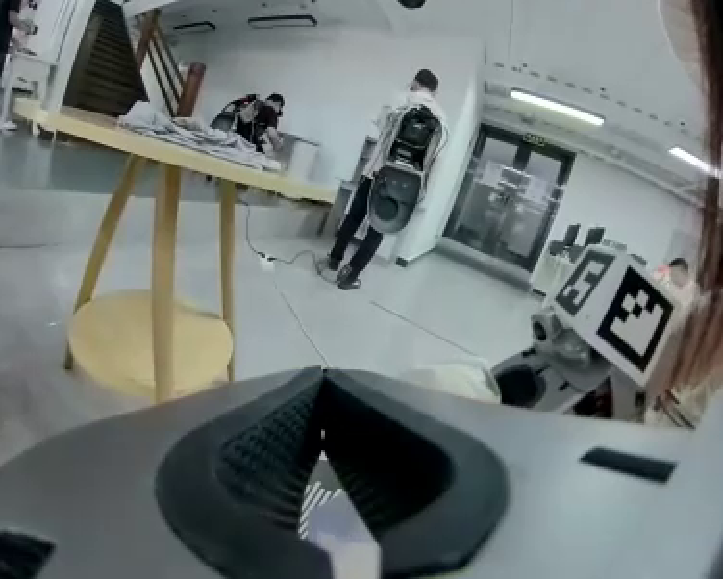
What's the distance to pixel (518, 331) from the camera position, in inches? ~102.7 in
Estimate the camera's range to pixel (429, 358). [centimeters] ~164.0 cm
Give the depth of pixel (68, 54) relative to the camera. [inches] ~50.5 in
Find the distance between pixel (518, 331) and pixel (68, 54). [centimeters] ~503.6 cm
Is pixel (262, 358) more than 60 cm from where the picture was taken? Yes
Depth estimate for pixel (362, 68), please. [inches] ~119.1 in
